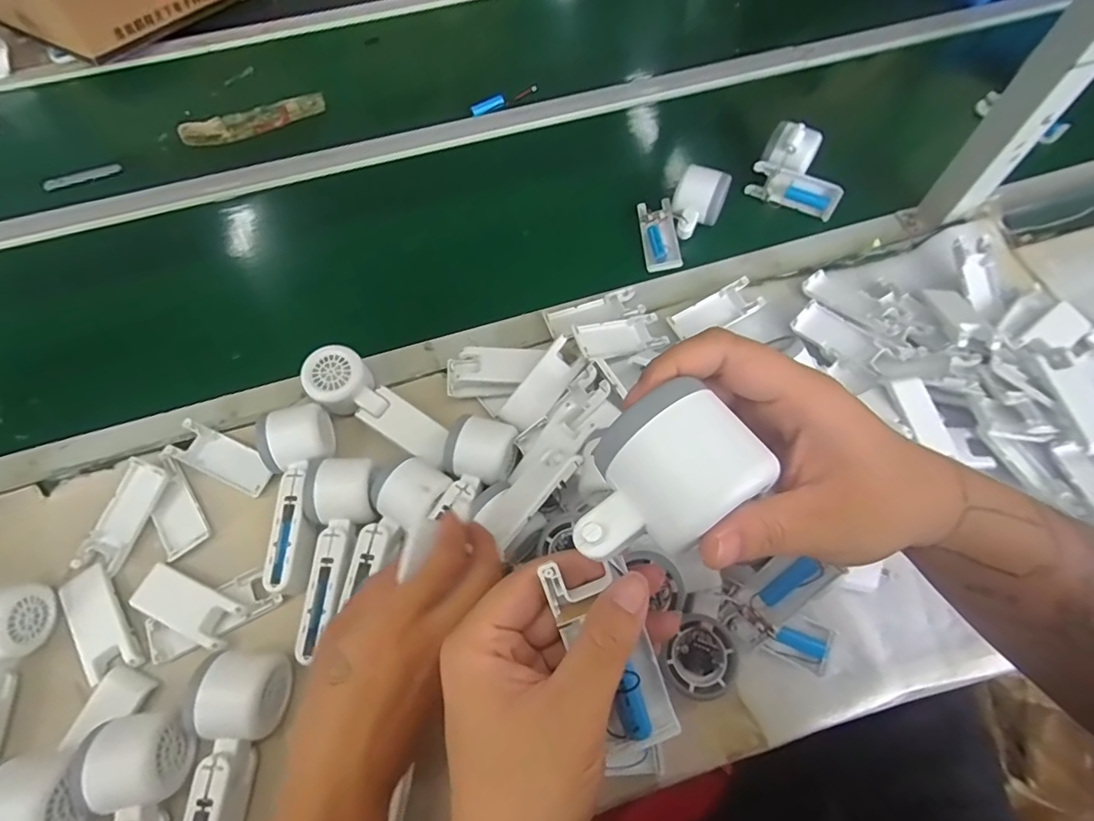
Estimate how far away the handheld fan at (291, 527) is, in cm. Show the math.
Endpoints: (292, 405), (298, 591)
Physical span ≈ 16.6 cm
Span in pixels = √((298 - 292)² + (591 - 405)²) = 186 px
Focal length ≈ 520 px
Depth = focal length × physical span / span in pixels = 520 × 16.6 / 186 = 46.4 cm
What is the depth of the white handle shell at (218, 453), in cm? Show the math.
Endpoints: (168, 446), (262, 491)
Physical span ≈ 10.1 cm
Span in pixels = √((262 - 168)² + (491 - 446)²) = 104 px
Depth = focal length × physical span / span in pixels = 520 × 10.1 / 104 = 50.5 cm
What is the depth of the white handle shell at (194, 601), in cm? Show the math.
Endpoints: (133, 594), (226, 646)
Physical span ≈ 9.1 cm
Span in pixels = √((226 - 133)² + (646 - 594)²) = 107 px
Depth = focal length × physical span / span in pixels = 520 × 9.1 / 107 = 44.2 cm
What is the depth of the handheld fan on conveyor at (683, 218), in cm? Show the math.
Endpoints: (725, 172), (647, 271)
Physical span ≈ 14.4 cm
Span in pixels = √((725 - 647)² + (271 - 172)²) = 126 px
Depth = focal length × physical span / span in pixels = 520 × 14.4 / 126 = 59.4 cm
